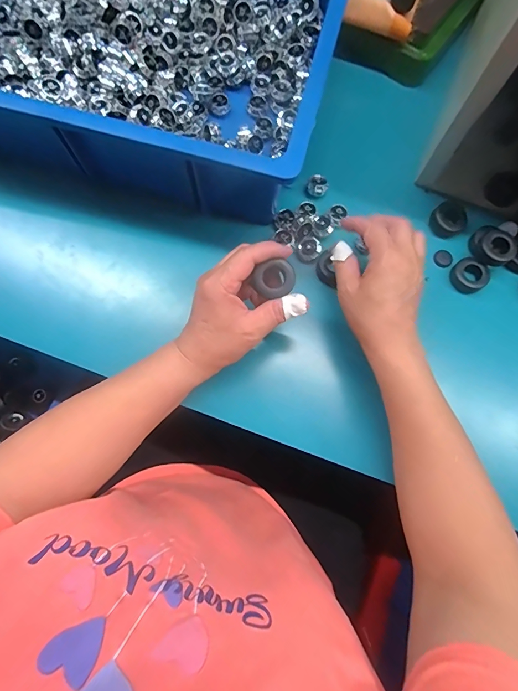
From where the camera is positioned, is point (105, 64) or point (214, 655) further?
point (105, 64)

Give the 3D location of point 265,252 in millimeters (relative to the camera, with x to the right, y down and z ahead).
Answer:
(6, -81, 326)

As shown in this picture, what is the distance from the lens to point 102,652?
182 mm

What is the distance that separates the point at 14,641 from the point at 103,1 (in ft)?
1.980

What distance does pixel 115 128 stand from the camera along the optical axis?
0.327 metres

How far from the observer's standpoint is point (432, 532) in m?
0.293

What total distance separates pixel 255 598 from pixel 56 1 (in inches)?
25.33

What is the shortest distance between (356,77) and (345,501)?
57.1 cm

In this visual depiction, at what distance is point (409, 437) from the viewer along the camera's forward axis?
1.064ft

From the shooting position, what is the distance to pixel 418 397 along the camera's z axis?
0.319m

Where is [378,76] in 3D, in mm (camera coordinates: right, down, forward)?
(159, -359, 499)

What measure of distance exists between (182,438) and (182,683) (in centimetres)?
40.2

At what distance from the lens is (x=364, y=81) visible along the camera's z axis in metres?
0.500

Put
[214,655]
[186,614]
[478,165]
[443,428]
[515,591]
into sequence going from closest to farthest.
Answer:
1. [214,655]
2. [186,614]
3. [515,591]
4. [443,428]
5. [478,165]

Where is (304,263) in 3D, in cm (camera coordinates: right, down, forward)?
(5.1, -9.2, 42.0)

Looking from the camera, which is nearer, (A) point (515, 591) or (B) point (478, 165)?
(A) point (515, 591)

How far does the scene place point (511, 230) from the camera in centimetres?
44.0

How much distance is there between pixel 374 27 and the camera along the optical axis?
0.454 meters

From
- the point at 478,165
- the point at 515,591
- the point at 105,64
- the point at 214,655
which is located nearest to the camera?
the point at 214,655

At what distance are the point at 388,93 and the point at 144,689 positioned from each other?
659mm

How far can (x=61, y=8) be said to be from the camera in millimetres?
439

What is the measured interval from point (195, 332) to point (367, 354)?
0.156 m

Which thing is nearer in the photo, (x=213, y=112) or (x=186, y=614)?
(x=186, y=614)
